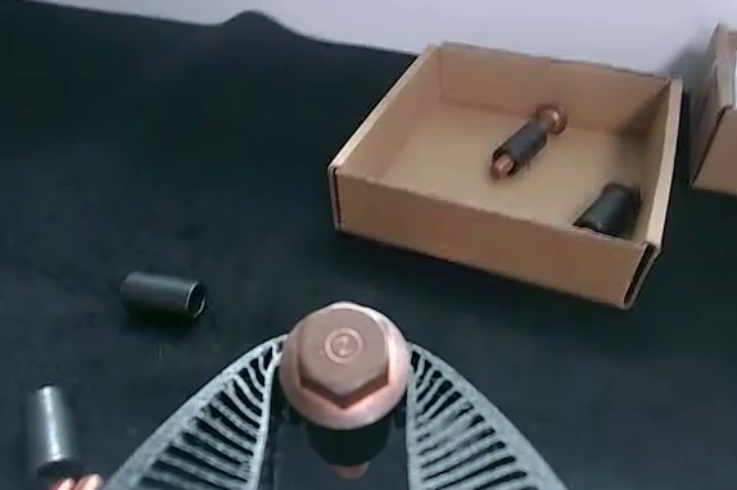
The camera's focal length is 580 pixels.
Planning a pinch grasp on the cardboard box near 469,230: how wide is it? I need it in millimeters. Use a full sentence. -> Edge to edge, the cardboard box near 469,230 spans 152mm.
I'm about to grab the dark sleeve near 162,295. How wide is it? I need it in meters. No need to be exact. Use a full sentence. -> The estimated width of the dark sleeve near 162,295 is 0.02m.
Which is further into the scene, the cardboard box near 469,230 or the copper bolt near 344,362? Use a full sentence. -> Depth comparison of the cardboard box near 469,230 and the copper bolt near 344,362: the farther is the cardboard box.
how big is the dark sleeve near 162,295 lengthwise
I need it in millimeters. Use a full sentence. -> The estimate for the length of the dark sleeve near 162,295 is 37mm.
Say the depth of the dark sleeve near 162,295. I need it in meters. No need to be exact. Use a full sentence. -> From where the picture was taken, the dark sleeve near 162,295 is about 0.26m away.
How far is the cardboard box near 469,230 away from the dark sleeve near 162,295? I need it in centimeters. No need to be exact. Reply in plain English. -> Straight-line distance, the cardboard box near 469,230 to the dark sleeve near 162,295: 14cm.
